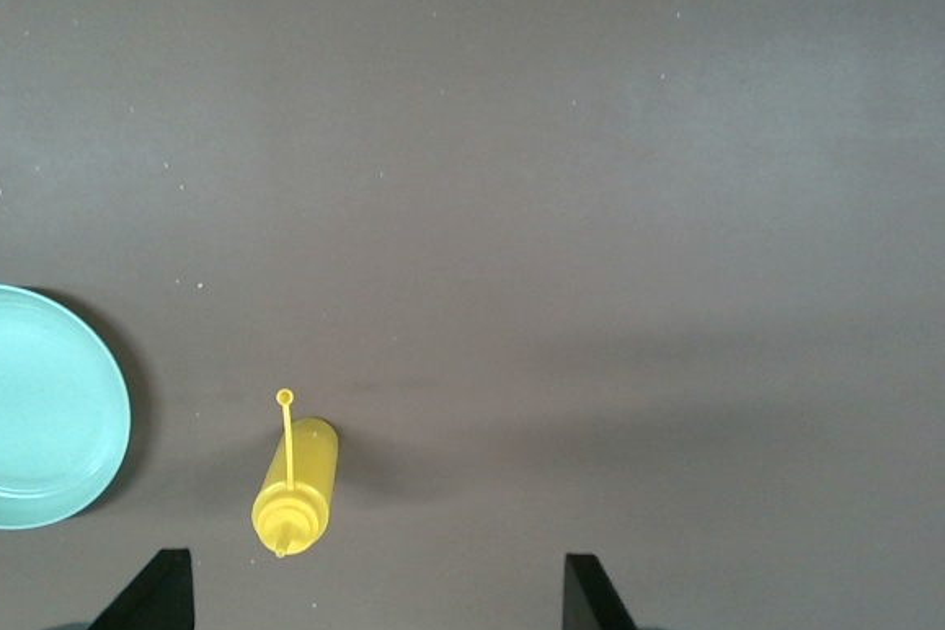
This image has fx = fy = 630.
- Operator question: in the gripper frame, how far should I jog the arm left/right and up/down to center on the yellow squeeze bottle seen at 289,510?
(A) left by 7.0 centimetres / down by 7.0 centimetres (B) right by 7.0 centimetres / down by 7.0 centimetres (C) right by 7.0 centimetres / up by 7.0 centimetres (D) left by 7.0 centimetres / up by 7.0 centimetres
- A
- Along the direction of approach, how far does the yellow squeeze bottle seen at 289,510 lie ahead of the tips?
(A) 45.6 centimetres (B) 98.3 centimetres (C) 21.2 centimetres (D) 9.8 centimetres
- C
